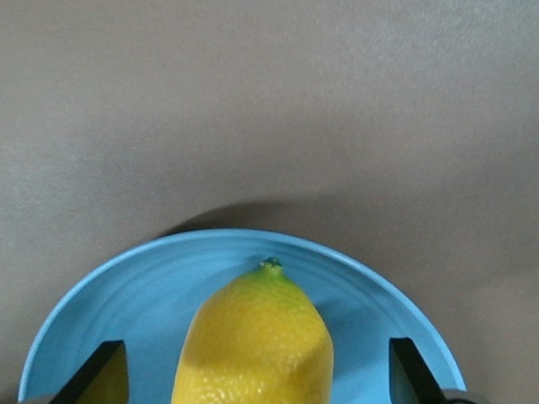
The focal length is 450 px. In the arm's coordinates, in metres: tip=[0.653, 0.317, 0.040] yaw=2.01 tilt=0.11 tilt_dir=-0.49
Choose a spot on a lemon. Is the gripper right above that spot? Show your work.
Lemon: pixel (253, 374)
Spot straight below the gripper: (259, 345)
Offset right in the image: about 0.000 m
Offset up in the image: about -0.001 m
Image right, in the arm's axes = (cos(yaw), sin(yaw)) = (cos(2.01), sin(2.01)) = (-0.425, 0.905)
Image up, in the arm's axes = (-sin(yaw), cos(yaw)) = (-0.905, -0.425)
Move = offset right * image right + offset up * image up = 0.000 * (-0.425, 0.905) + (-0.001) * (-0.905, -0.425) = (0.001, 0.000) m
New position = tip + move = (0.653, 0.317) + (0.001, 0.000) = (0.654, 0.317) m
Distance to move = sqrt(0.001^2 + 0.000^2) = 0.001 m
Lined up (within 0.02 m)? 0.001 < 0.02, so yes
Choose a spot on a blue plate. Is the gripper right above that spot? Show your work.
Blue plate: pixel (141, 299)
Spot straight below the gripper: (259, 345)
Offset right in the image: about -0.062 m
Offset up in the image: about -0.002 m
Image right, in the arm's axes = (cos(yaw), sin(yaw)) = (cos(2.01), sin(2.01)) = (-0.425, 0.905)
Image up, in the arm's axes = (-sin(yaw), cos(yaw)) = (-0.905, -0.425)
Move = offset right * image right + offset up * image up = -0.062 * (-0.425, 0.905) + (-0.002) * (-0.905, -0.425) = (0.028, -0.055) m
New position = tip + move = (0.653, 0.317) + (0.028, -0.055) = (0.681, 0.262) m
Distance to move = sqrt(0.028^2 + (-0.055)^2) = 0.062 m
Lined up (within 0.02 m)? 0.062 >= 0.02, so no
